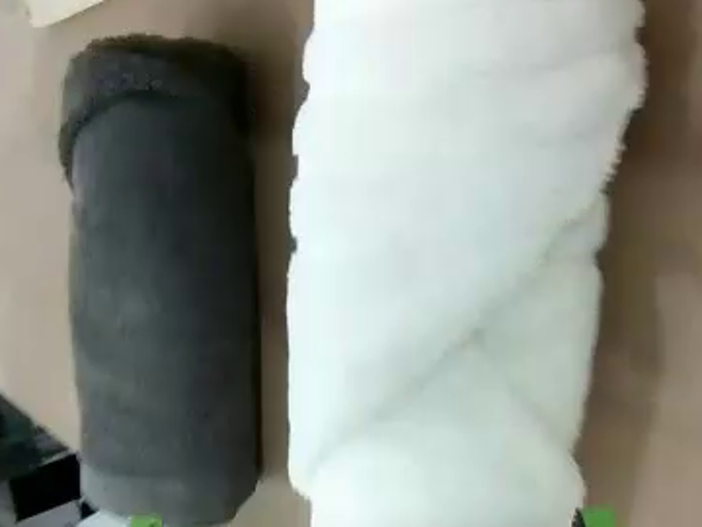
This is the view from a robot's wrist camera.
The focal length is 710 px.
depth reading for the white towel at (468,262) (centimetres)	15.9
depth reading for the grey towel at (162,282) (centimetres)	27.1
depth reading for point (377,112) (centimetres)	15.8
